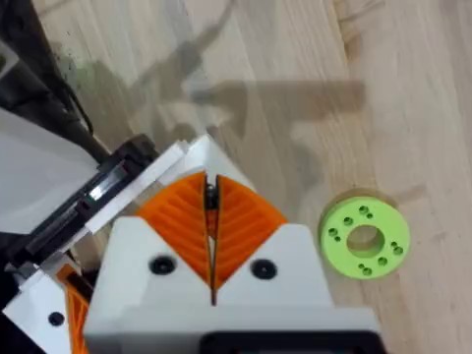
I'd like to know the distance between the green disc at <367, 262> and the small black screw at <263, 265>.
Just about 12.0 in.
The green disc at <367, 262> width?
Best guess: 3.5 in.
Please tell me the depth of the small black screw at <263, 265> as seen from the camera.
About 4.8 in from the camera.
